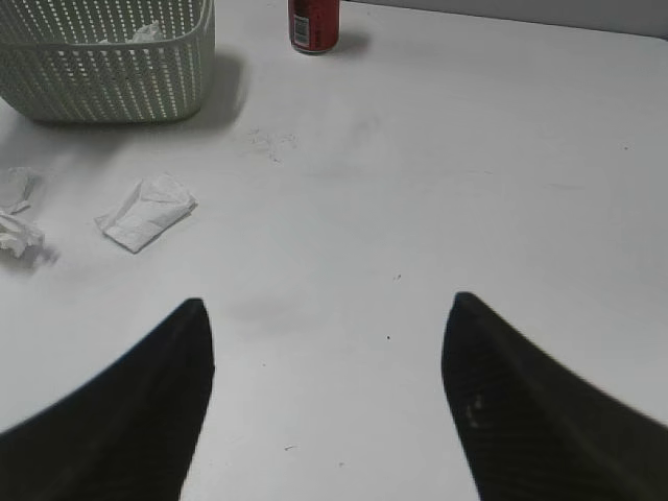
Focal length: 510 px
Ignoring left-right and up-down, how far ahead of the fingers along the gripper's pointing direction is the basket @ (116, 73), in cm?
34.8 centimeters
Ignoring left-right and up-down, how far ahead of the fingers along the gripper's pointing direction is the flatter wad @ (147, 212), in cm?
27.8 centimeters
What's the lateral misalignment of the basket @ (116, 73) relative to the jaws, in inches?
6.7 inches left
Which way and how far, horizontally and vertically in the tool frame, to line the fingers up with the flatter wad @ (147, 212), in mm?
139 millimeters left, then 80 millimeters down
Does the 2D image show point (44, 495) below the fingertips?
yes
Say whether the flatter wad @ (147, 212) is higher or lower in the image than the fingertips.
higher
